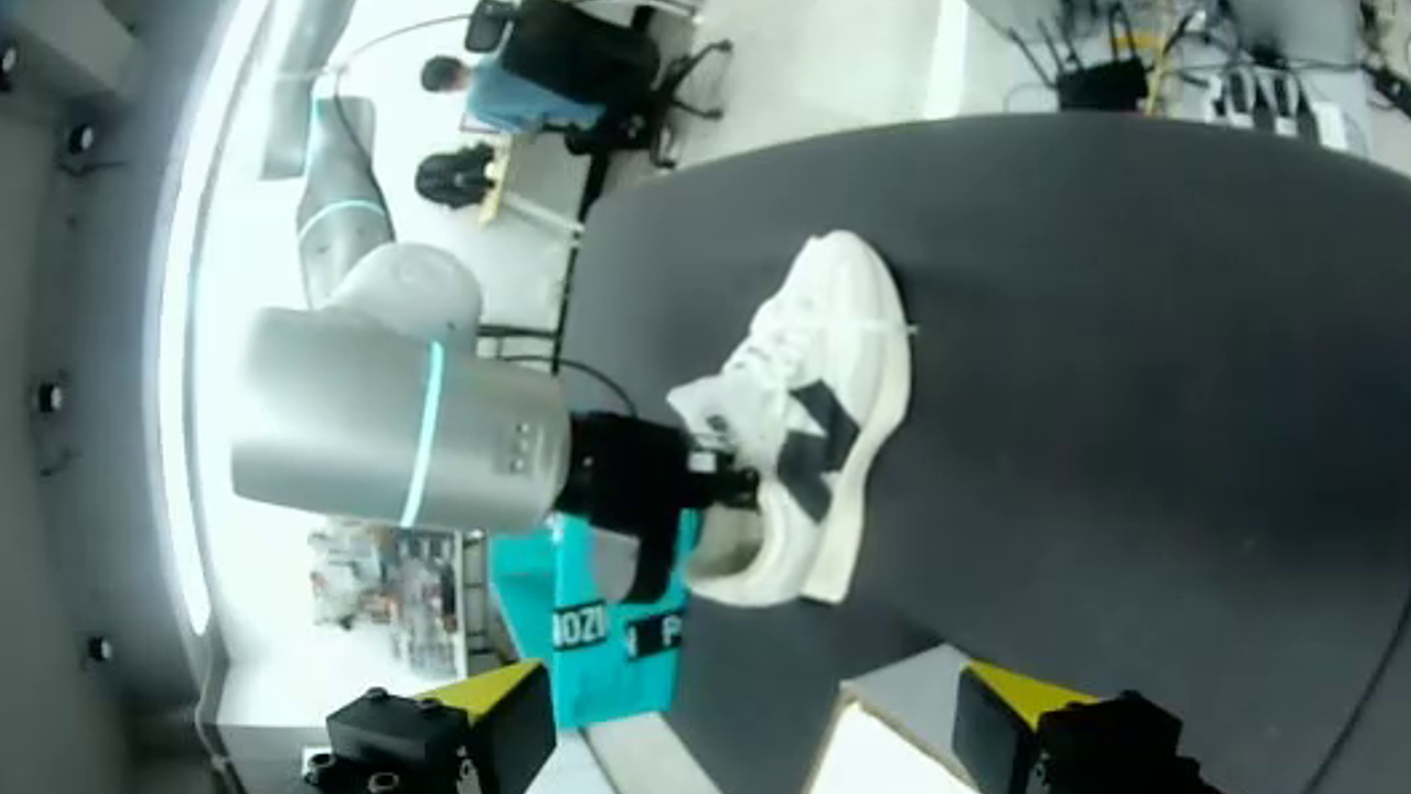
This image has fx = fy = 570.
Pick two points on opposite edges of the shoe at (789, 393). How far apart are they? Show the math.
True size ≈ 24.6 cm
Opposite edges: (789, 268), (789, 600)
Size in the image = 600 - 268 = 332 px
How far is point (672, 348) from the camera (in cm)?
67.7
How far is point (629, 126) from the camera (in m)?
2.247
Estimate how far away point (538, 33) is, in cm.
153.0
